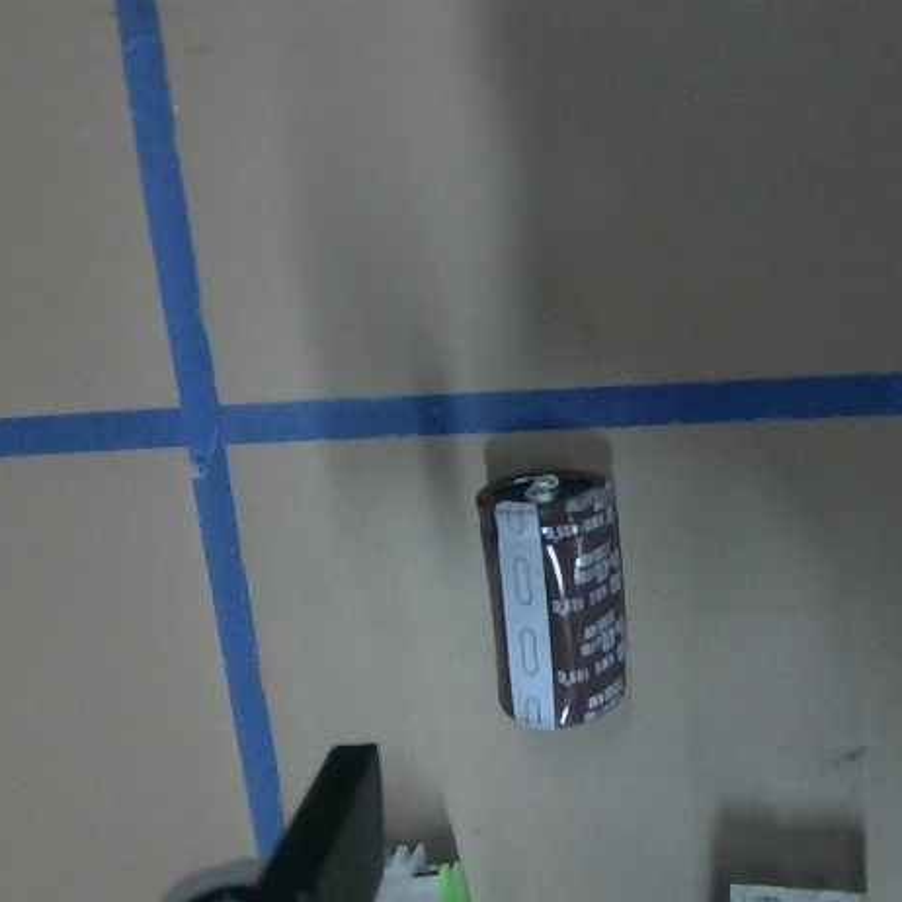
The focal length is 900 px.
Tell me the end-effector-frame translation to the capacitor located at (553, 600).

1.8 cm left; 2.0 cm up; 3.0 cm forward

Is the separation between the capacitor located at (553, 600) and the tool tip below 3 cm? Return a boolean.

False

